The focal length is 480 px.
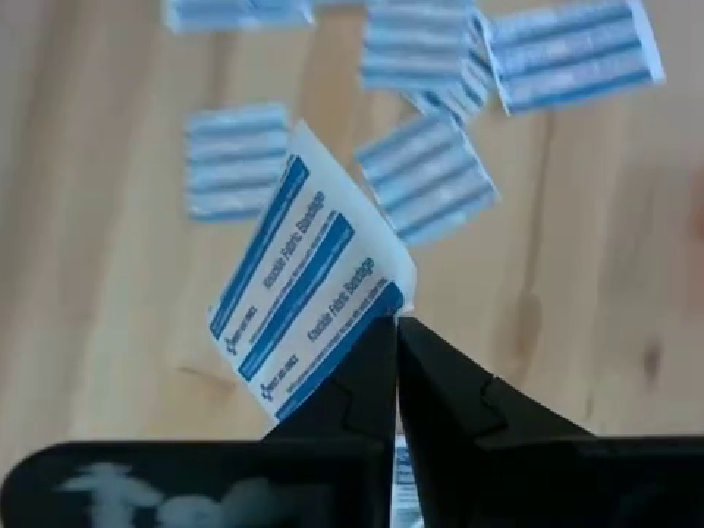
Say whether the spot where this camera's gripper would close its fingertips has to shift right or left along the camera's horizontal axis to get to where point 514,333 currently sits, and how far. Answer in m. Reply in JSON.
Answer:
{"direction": "right", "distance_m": 0.075}

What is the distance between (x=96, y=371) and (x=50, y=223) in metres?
0.092

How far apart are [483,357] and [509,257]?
56 mm

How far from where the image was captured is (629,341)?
249mm

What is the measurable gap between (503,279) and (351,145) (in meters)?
0.112

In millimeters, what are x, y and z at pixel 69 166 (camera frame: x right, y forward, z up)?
(-168, 285, 58)

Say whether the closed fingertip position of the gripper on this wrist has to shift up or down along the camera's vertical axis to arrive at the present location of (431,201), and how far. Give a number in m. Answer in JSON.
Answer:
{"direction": "up", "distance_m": 0.052}

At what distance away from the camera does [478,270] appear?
0.259 meters

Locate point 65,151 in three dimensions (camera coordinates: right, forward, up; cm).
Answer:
(-17.1, 28.6, 6.7)

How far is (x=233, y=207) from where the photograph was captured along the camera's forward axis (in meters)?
0.274

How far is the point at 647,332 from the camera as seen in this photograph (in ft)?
0.816

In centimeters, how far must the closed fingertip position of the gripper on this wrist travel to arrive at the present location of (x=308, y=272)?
3.5

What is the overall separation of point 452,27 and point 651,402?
0.759 ft

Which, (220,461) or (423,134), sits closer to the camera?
(220,461)

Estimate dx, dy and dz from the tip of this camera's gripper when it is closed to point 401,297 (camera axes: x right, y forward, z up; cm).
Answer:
(-0.1, 0.1, 1.0)

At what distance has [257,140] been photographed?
0.276 m

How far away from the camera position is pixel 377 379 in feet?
0.244

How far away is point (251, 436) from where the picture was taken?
0.263 m

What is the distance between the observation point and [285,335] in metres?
0.141

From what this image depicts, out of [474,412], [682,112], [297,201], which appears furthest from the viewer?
[682,112]

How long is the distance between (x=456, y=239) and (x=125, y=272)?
18.9cm

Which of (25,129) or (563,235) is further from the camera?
(25,129)

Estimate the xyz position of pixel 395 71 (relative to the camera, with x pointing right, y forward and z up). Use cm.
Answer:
(2.5, 27.2, 11.0)

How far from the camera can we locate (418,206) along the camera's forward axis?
0.869 ft

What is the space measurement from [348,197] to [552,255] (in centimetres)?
17.6

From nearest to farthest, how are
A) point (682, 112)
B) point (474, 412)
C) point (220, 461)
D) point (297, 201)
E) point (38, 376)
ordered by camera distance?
point (220, 461) → point (474, 412) → point (297, 201) → point (682, 112) → point (38, 376)
